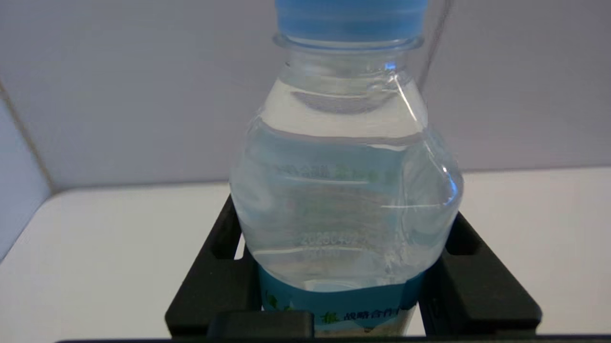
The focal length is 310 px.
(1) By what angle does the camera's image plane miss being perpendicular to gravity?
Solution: 54 deg
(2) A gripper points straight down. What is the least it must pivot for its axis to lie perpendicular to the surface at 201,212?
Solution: 0 deg
